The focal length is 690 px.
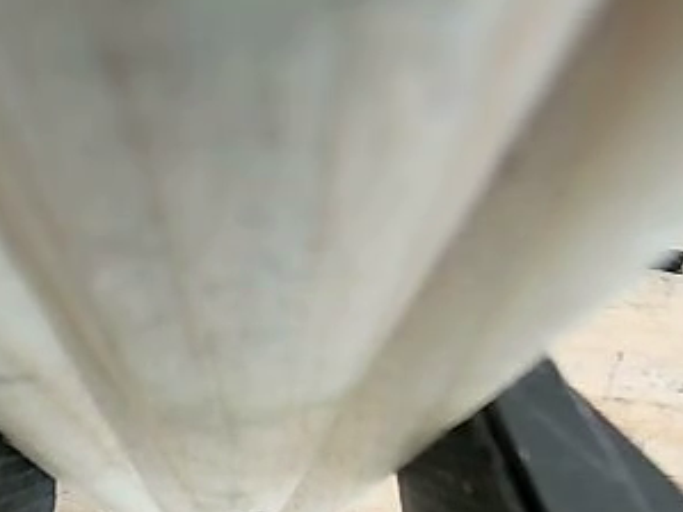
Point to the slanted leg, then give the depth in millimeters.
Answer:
[195,104], 39 millimeters

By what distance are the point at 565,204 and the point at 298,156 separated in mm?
18

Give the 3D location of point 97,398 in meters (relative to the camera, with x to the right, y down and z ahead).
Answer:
(-0.022, 0.013, 0.061)

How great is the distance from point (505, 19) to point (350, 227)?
0.054 ft

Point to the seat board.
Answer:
(654, 382)

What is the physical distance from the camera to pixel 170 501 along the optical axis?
3.18 inches

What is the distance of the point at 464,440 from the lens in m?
0.068

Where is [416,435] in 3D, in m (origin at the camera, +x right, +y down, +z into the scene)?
(0.007, 0.018, 0.071)

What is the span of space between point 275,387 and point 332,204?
0.021 m

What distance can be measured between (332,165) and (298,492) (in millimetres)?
50

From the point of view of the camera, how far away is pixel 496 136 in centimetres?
4.6

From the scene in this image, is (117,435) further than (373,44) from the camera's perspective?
Yes

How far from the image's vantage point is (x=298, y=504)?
0.085 m

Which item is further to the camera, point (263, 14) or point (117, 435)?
point (117, 435)

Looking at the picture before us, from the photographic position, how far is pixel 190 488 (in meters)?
0.076

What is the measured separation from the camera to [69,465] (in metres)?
0.070

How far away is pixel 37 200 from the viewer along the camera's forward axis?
4.3 cm

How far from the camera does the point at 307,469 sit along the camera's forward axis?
0.075 m
